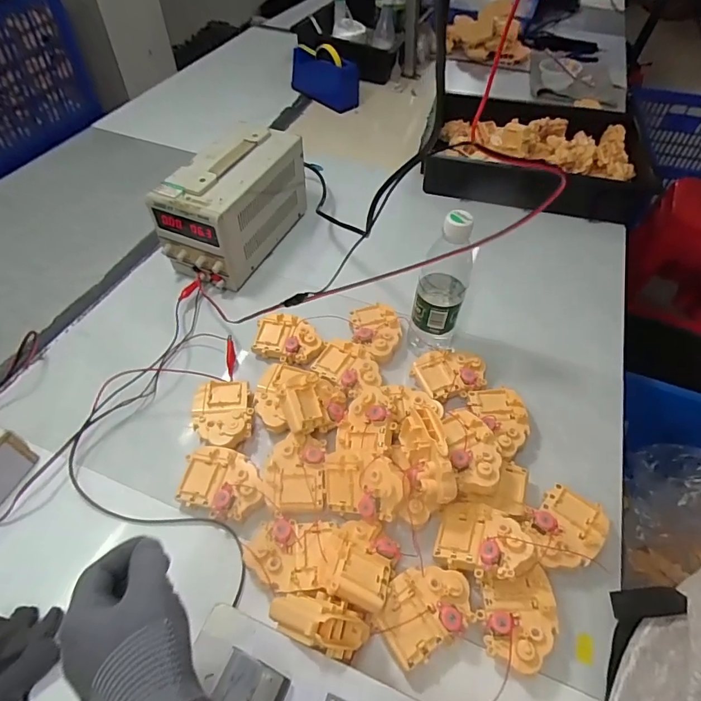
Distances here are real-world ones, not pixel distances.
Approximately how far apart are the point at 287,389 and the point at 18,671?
357 mm

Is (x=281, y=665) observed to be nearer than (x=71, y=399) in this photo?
Yes

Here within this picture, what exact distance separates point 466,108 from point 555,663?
1036mm

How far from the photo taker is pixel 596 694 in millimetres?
414

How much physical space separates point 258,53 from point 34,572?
152.4 cm

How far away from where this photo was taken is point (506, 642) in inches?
16.39

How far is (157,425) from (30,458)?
143mm

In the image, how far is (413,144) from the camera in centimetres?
120.3

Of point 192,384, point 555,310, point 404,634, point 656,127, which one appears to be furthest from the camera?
point 656,127

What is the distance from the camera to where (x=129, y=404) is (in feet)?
1.885

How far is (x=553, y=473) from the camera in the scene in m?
0.555

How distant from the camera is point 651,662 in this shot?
0.358 m

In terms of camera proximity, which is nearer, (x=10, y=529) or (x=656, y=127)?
(x=10, y=529)

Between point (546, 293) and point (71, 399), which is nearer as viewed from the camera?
point (71, 399)

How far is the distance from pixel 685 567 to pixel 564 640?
393 millimetres

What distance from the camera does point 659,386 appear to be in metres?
0.748

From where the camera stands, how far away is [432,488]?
46.1 centimetres

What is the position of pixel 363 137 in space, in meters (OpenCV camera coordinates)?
(0.034, -0.560, 1.170)

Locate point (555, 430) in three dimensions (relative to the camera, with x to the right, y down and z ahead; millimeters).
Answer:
(270, 105, 586)

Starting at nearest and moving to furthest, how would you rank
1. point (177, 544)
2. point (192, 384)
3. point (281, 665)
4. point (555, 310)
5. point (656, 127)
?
point (281, 665) < point (177, 544) < point (192, 384) < point (555, 310) < point (656, 127)

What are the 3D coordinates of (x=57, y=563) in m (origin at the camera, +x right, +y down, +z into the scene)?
(-0.308, 0.224, 0.467)

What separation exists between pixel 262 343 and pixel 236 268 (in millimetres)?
154

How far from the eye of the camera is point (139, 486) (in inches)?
20.82
